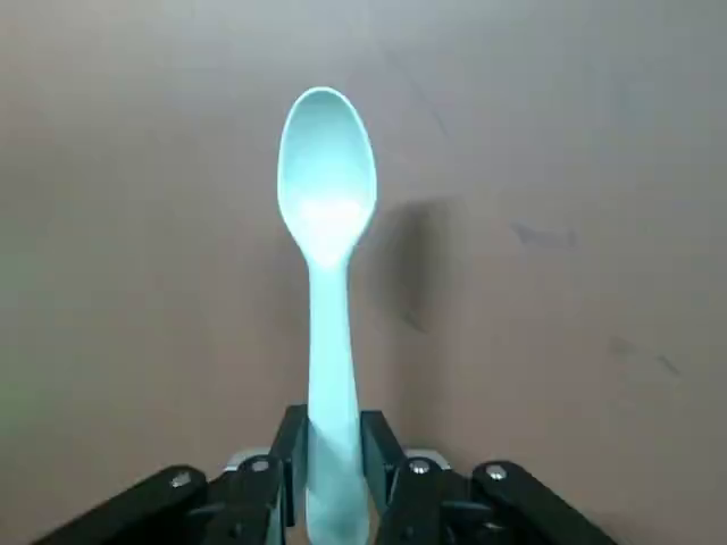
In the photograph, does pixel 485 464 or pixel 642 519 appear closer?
pixel 485 464

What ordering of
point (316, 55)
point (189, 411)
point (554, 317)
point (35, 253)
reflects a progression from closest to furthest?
point (554, 317)
point (316, 55)
point (189, 411)
point (35, 253)

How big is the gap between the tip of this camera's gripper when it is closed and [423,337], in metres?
0.05

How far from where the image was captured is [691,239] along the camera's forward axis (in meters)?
0.14

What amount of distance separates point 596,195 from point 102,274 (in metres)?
0.24

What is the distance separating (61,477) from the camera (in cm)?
26.2

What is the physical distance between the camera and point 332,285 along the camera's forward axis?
14.4cm

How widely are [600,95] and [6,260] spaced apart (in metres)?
0.33

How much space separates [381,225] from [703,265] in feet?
0.37

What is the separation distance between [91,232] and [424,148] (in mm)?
188

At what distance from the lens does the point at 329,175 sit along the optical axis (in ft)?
0.48

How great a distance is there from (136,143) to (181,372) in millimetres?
120

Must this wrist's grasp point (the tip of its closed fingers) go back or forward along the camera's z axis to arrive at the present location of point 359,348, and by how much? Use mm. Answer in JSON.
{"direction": "forward", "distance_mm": 34}

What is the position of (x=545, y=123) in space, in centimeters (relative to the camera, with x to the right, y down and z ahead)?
(6.5, -5.5, 15.8)

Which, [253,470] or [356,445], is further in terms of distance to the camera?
[356,445]

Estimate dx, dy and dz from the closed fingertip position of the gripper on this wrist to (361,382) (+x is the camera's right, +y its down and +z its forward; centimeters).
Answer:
(0.7, -0.8, 3.5)

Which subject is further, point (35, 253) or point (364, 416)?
point (35, 253)

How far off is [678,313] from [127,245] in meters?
0.25

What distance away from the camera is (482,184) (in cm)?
16.7

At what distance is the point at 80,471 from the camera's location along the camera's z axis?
0.26m

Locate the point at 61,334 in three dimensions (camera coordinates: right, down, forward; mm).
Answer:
(-176, 35, 254)

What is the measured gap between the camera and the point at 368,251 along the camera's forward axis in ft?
0.61

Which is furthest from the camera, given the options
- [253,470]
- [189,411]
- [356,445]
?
[189,411]

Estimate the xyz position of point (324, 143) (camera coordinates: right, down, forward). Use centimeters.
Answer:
(-1.3, -4.3, 14.5)

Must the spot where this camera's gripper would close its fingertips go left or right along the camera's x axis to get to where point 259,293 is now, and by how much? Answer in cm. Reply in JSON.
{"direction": "left", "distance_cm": 4.1}

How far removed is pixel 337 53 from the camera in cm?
18.3

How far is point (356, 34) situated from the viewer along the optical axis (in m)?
0.18
